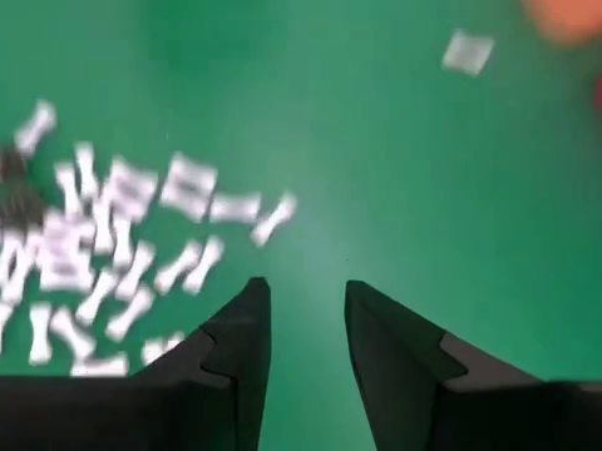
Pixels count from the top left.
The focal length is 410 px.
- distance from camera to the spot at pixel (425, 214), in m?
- about 0.24 metres
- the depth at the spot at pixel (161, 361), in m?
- about 0.06 metres
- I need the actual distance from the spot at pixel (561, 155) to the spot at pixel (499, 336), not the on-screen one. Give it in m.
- about 0.12 metres
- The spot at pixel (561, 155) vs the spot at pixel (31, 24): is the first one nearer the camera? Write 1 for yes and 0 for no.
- 0
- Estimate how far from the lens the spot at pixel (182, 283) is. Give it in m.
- about 0.20 metres
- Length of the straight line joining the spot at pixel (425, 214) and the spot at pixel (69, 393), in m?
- about 0.23 metres
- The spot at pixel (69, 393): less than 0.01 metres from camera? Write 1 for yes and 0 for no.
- 0
